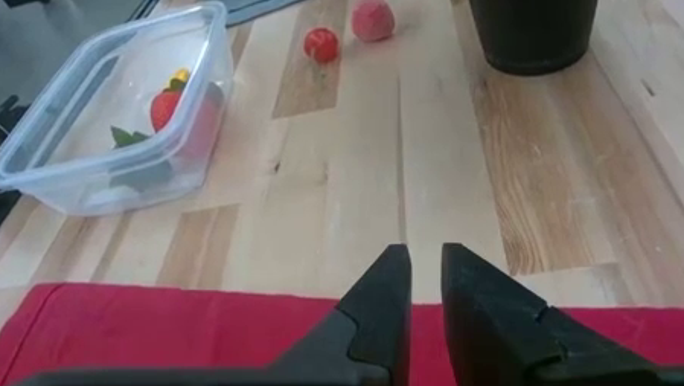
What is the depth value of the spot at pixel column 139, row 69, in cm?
About 40.5 centimetres.
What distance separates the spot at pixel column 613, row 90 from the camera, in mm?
About 262 millimetres.
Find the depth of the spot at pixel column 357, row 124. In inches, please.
About 12.2 inches.
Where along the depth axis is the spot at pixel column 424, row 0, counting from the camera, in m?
About 0.396 metres.
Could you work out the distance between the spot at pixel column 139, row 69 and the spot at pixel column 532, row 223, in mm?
About 330 millimetres.
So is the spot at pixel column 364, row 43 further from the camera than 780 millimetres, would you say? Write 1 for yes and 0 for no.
0
